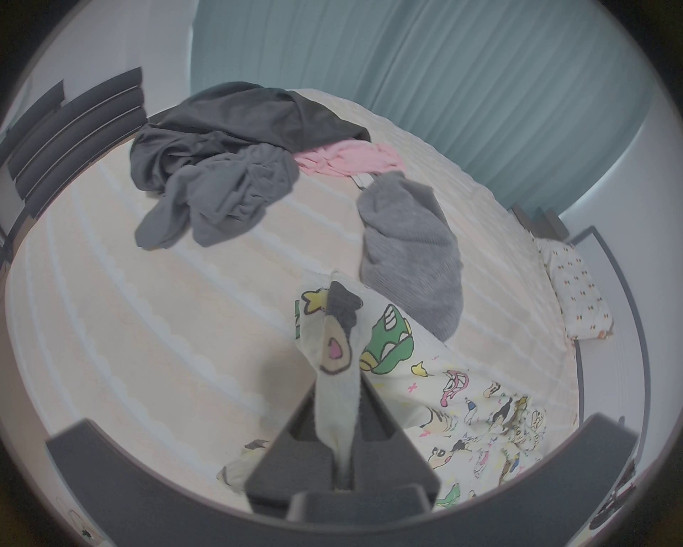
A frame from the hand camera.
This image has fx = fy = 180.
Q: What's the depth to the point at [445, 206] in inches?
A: 17.1
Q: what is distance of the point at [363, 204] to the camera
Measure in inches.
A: 11.6
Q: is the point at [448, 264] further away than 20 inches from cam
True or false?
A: false
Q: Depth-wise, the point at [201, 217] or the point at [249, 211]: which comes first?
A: point at [201, 217]
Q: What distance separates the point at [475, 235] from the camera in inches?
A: 16.6
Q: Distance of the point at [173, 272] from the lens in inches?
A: 6.2
